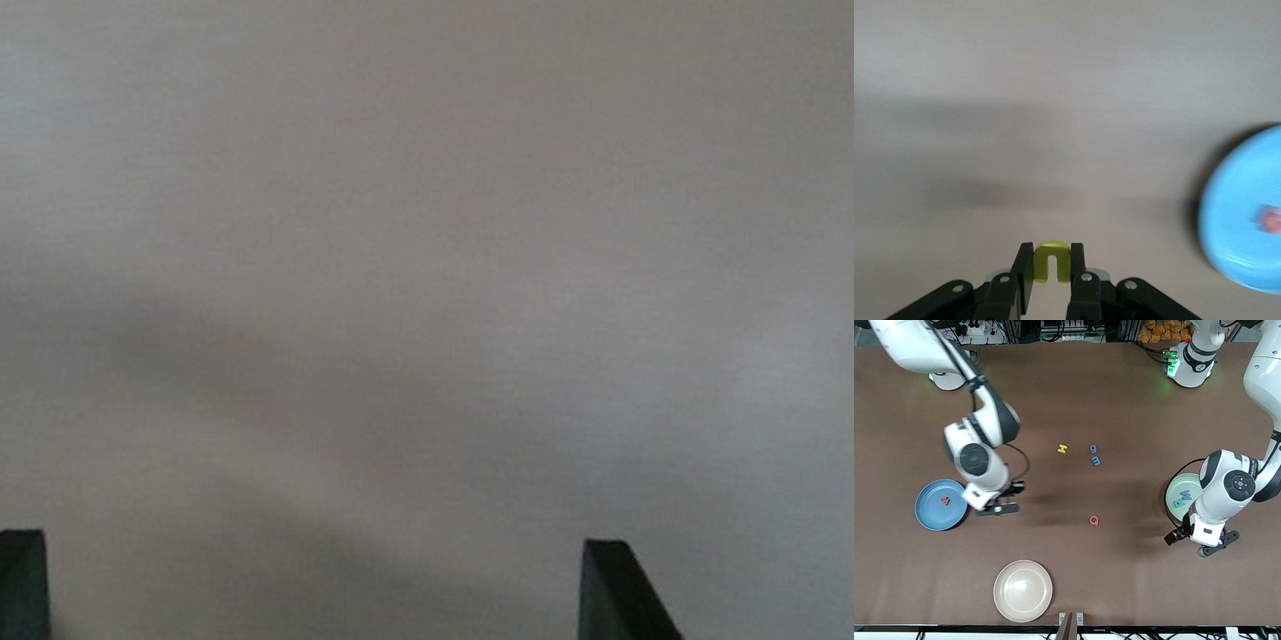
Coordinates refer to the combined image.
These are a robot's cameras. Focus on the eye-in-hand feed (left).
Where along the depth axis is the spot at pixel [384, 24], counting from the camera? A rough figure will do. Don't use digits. twenty-six centimetres
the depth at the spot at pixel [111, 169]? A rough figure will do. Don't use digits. twenty-five centimetres
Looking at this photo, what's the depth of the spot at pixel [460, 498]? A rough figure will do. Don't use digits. twenty-seven centimetres
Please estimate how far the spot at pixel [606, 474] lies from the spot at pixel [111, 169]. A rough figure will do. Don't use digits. seventeen centimetres
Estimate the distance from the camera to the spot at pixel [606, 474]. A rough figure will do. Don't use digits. twenty-eight centimetres
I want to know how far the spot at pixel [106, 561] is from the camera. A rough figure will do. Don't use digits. twenty-six centimetres
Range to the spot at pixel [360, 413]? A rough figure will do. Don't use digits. twenty-seven centimetres
